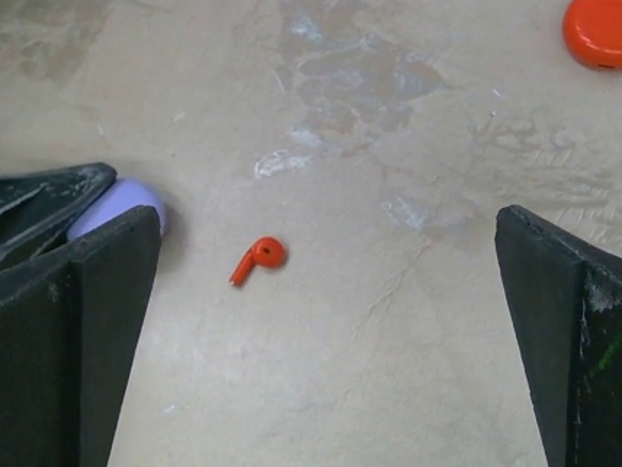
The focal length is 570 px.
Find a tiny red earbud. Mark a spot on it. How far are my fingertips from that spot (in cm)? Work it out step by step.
Where the fingertips would meet: pixel (326, 219), depth: about 15.0 cm
Tiny red earbud: pixel (257, 256), depth: about 28.9 cm
Ahead = object depth - fingertip depth = 28.9 - 15.0 = 13.9 cm
Right of the fingertips: about -3.6 cm
Down from the fingertips: about 3.4 cm
Straight-line distance = sqrt(ahead^2 + right^2 + down^2) = sqrt(13.9^2 + (-3.6)^2 + 3.4^2) = 14.8 cm
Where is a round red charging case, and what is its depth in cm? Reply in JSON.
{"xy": [611, 25], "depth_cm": 29.3}
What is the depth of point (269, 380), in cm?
27.6
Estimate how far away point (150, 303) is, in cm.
30.1
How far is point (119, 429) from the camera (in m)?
0.28
